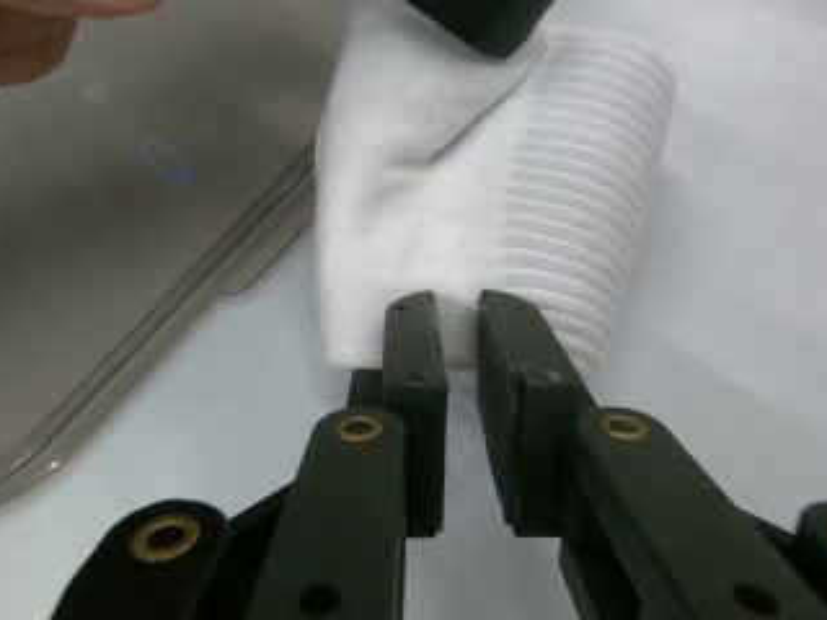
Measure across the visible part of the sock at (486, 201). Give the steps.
Actual span ≈ 6.0 cm
Opposite edges: (319, 177), (641, 224)
Span in pixels = sqrt((641 - 319)^2 + (224 - 177)^2) = 325 px
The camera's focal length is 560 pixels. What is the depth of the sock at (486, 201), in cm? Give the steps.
Distance = focal length * actual span / span in pixels = 560 * 6.0 / 325 = 10.3 cm
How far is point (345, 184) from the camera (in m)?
0.103
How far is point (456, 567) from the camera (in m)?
0.114
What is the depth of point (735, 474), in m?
0.108
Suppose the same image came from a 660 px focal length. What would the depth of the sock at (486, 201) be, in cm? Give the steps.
Distance = focal length * actual span / span in pixels = 660 * 6.0 / 325 = 12.2 cm
